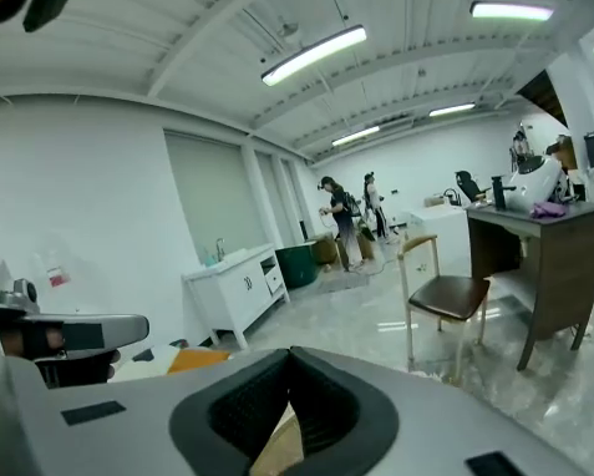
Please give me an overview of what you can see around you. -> I'm in a bright, white-walled room with a shiny floor and long lights on the ceiling. A white cabinet stands along the left wall, and there is a chair beside a dark desk on the right. Further back, people are standing near some containers, and parts of a gripper fill the bottom of my view.
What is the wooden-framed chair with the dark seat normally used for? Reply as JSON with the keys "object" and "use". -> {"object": "chair", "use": "sitting on"}
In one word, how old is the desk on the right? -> Unknown
What's the camera depth reading for point (277, 288) in cm? Number only. -> 212
Is point (384, 160) further away from the camera than the chair seen at (445, 297)? True or false? -> true
What's the spatial distance between the chair seen at (445, 297) and point (229, 203) in cm? Number only. -> 264
How much depth separates point (120, 266) from point (297, 122) in cm? Number only. -> 230
